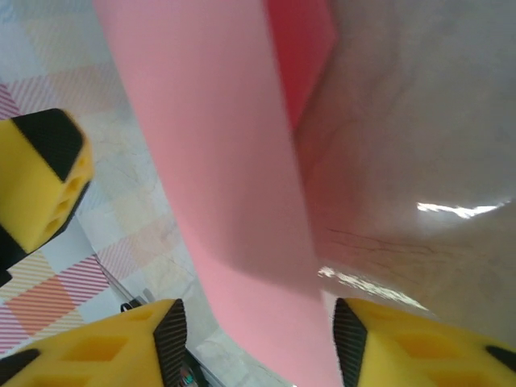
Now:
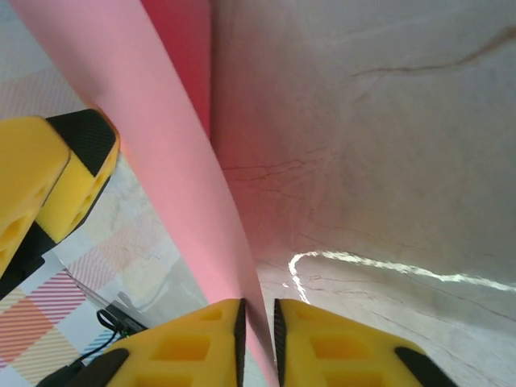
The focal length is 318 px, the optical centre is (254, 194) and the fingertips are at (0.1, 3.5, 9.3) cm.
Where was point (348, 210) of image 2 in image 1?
[477, 312]
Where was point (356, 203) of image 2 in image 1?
[491, 309]
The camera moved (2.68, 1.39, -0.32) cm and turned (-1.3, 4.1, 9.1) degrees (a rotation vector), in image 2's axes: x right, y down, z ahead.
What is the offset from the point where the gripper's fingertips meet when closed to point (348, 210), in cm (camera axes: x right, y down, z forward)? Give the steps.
In image 1: (477, 312)
Lens distortion: small
With the camera's turn undone = (477, 312) rotated by (1.3, -4.1, -9.1) degrees = (458, 266)
Disparity in x = 458 - 348 = 110 px
Pixels from centre = 458 - 254 = 204 px
Depth = (focal length * move right - pixels from centre * move ahead) / disparity = (318 * 2.68 - 204 * (-0.32)) / 110 = (852.24 - (-65.28)) / 110 = 917.52 / 110 = 8.3 cm
Right of the camera = (x - centre x) * depth / focal length = (348 - 254) * 8.3 / 318 = 2.5 cm
Down from the camera = (y - centre y) * depth / focal length = (210 - 194) * 8.3 / 318 = 0.4 cm
From the fingertips = (right, down, depth) - fingertips = (2.5, 0.4, 8.3) - (0.1, 3.5, 9.3) = (2.4, -3.1, -1.0) cm
Is that point where the fingertips would close? no
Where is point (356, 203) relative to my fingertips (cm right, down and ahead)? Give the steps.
In image 1: (491, 309)
Lens distortion: small
With the camera's turn undone = (491, 309) rotated by (1.3, -4.1, -9.1) degrees = (470, 261)
Disparity in x = 470 - 356 = 114 px
Pixels from centre = 470 - 254 = 216 px
Depth = (focal length * move right - pixels from centre * move ahead) / disparity = (318 * 2.68 - 216 * (-0.32)) / 114 = (852.24 - (-69.12)) / 114 = 921.36 / 114 = 8.1 cm
Right of the camera = (x - centre x) * depth / focal length = (356 - 254) * 8.1 / 318 = 2.6 cm
Down from the camera = (y - centre y) * depth / focal length = (203 - 194) * 8.1 / 318 = 0.2 cm
From the fingertips = (right, down, depth) - fingertips = (2.6, 0.2, 8.1) - (0.1, 3.5, 9.3) = (2.5, -3.3, -1.2) cm
Is that point where the fingertips would close? no
